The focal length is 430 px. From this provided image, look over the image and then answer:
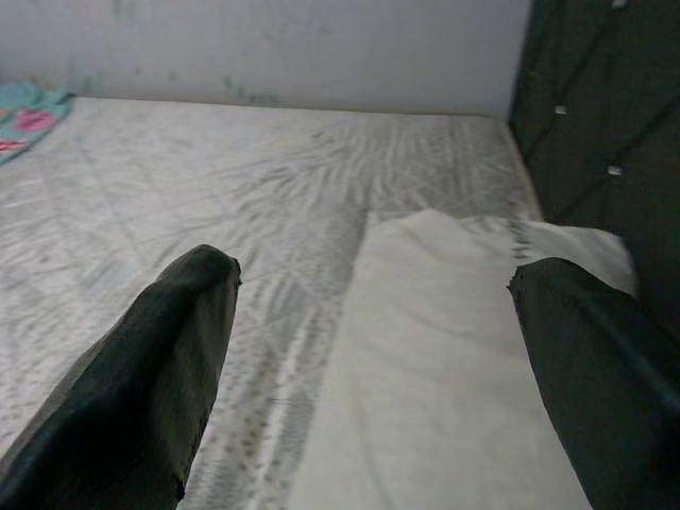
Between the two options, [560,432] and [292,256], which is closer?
[560,432]

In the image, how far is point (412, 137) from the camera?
43.76 inches

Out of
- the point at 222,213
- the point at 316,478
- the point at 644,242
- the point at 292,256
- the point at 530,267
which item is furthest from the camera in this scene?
the point at 222,213

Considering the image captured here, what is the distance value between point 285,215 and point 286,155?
264 millimetres

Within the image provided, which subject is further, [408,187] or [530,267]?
[408,187]

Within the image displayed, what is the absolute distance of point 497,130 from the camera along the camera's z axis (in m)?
1.123

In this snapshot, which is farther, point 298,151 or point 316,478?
point 298,151

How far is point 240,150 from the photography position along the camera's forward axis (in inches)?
42.53

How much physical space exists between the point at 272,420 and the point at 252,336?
0.132 meters

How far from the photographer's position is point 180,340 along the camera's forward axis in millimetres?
68

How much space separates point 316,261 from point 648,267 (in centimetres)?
45.2

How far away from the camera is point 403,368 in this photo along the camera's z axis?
0.348 metres

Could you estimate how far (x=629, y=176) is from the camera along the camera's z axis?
0.516m

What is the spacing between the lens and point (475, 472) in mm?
288

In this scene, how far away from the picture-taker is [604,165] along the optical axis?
585 mm

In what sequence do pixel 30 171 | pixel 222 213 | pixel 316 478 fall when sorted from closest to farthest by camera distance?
pixel 316 478
pixel 222 213
pixel 30 171

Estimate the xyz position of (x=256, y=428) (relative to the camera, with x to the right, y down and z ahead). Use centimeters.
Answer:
(-9.4, 19.9, 48.7)

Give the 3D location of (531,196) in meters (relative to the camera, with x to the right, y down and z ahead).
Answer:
(0.384, -0.113, 0.869)

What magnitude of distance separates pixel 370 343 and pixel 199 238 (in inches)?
19.88

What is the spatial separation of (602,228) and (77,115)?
140.7 centimetres

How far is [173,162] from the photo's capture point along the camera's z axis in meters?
1.031

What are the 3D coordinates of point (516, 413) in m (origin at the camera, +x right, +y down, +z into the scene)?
(0.131, 0.120, 0.321)

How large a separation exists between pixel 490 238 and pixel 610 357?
17.73 inches
